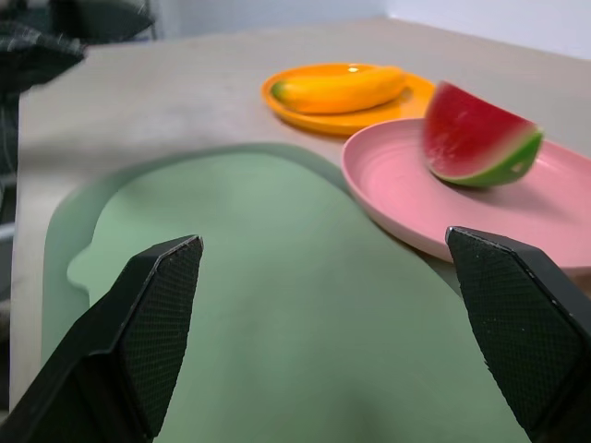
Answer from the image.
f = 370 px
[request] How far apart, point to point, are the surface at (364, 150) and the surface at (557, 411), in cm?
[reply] 25.0 cm
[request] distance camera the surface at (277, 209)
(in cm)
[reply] 25.5 cm
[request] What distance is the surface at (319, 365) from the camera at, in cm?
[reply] 16.3 cm
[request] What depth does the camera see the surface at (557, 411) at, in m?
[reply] 0.063 m
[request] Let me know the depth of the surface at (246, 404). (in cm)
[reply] 14.5 cm
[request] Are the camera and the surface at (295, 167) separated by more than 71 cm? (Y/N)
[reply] N
